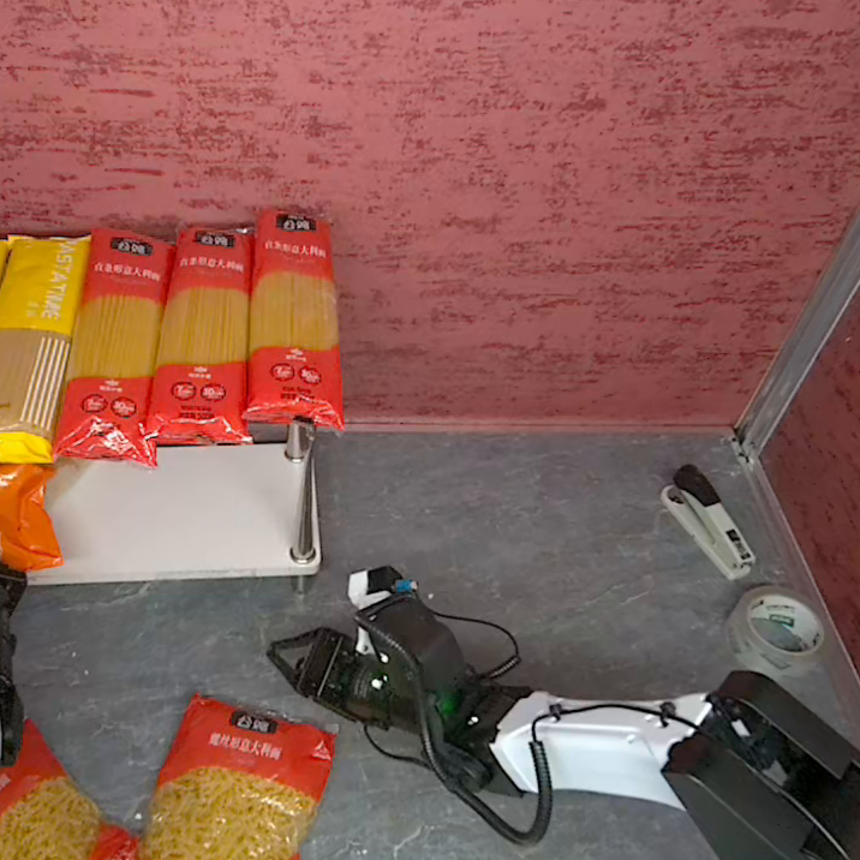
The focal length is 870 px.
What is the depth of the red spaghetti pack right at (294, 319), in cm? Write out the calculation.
True size: about 8.4 cm
Endpoints: (249, 319), (338, 319)
Size in pixels = 338 - 249 = 89 px
Depth = focal length * true size / size in pixels = 870 * 8.4 / 89 = 82.1 cm
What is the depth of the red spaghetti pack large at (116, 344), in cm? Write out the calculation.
True size: about 8.6 cm
Endpoints: (69, 341), (164, 348)
Size in pixels = sqrt((164 - 69)^2 + (348 - 341)^2) = 95 px
Depth = focal length * true size / size in pixels = 870 * 8.6 / 95 = 78.8 cm
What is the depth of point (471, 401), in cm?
123.1
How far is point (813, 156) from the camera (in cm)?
95.3
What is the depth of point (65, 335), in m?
0.794
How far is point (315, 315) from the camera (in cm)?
81.7
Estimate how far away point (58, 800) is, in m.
0.864
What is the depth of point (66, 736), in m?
0.938
